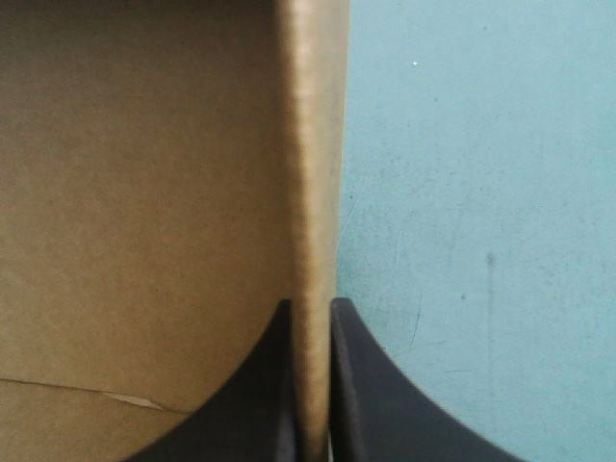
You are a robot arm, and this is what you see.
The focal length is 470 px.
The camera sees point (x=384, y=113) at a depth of 41.5 centimetres.
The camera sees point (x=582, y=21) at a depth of 44.1 centimetres.
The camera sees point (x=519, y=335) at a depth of 36.1 centimetres.
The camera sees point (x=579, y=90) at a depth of 41.9 centimetres.
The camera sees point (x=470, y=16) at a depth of 44.3 centimetres.
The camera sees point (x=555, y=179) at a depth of 39.6 centimetres.
